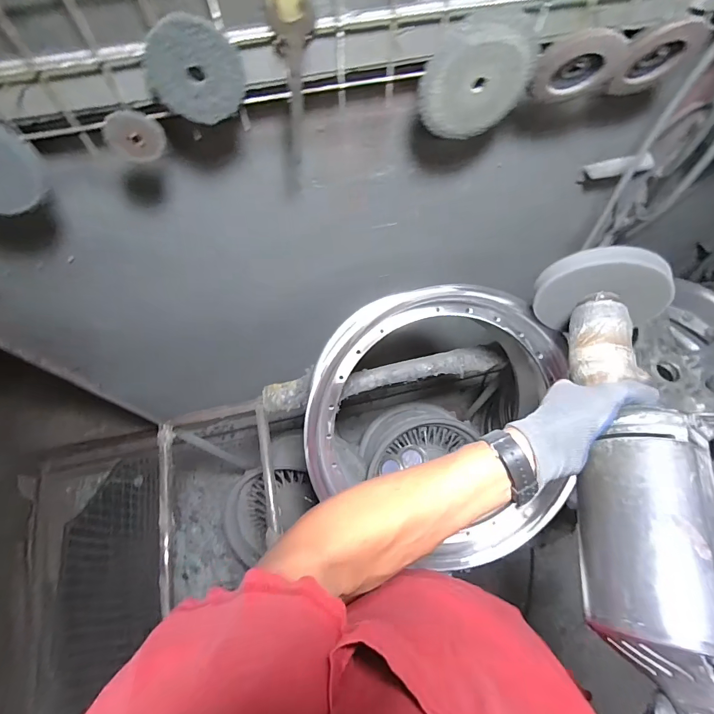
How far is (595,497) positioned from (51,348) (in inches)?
36.23

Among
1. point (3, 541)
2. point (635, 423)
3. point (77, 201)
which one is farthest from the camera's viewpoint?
point (3, 541)

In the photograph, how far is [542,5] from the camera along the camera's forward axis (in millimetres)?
380

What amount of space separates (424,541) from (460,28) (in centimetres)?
49.8

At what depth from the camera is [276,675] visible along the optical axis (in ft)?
0.588

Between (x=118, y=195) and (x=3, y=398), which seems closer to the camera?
(x=118, y=195)

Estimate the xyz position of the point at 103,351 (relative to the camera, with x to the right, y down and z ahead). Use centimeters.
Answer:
(-54.7, -1.1, 80.7)

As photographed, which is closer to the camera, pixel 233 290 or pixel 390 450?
pixel 233 290

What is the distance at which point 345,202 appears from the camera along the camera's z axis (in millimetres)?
758

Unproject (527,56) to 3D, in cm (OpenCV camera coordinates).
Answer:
(18.9, -33.1, 41.3)

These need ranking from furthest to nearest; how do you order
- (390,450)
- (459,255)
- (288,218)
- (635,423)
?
(390,450)
(459,255)
(288,218)
(635,423)

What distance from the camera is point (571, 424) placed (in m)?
0.343

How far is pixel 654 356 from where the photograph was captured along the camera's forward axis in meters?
0.842

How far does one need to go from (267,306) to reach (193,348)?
0.717 ft

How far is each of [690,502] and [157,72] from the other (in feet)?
1.968

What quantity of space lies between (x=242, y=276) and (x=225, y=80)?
1.353 ft

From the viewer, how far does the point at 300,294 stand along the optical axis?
83.2 cm

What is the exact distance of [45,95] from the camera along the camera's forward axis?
35.2 cm

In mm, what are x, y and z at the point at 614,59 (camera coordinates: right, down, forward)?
(292, -337, 424)

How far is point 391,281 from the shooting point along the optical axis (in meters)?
0.887

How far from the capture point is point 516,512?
589mm

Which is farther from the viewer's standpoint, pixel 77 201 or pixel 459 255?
pixel 459 255

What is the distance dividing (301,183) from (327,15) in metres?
0.217
